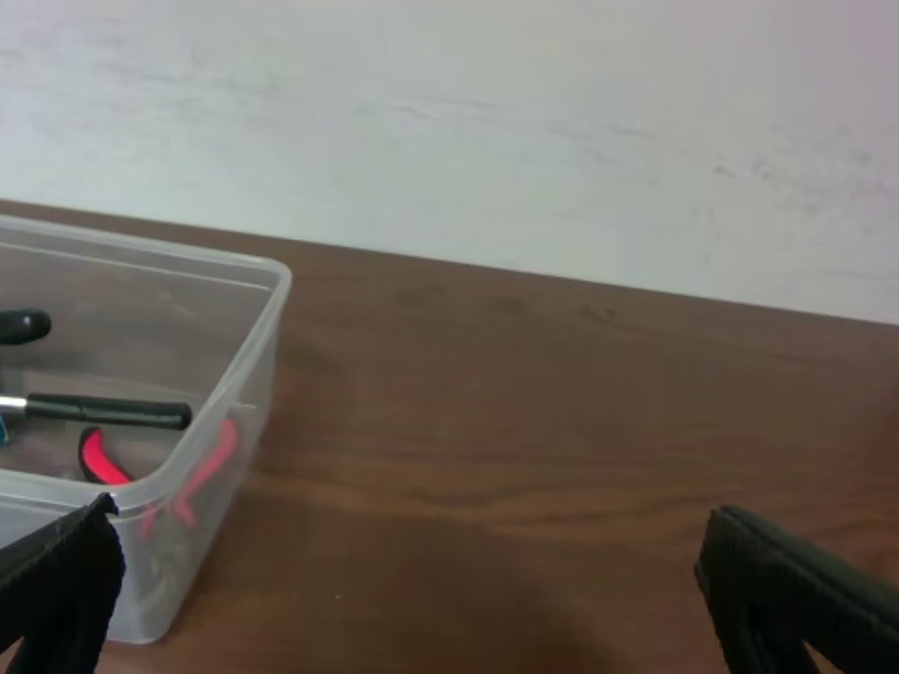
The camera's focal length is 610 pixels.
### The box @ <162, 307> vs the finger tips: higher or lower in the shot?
higher

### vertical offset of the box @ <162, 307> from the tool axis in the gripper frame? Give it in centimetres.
down 6.4 centimetres

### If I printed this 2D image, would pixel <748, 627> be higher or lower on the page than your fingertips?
lower

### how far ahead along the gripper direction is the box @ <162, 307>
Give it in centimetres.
26.0 centimetres

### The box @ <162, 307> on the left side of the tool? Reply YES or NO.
YES

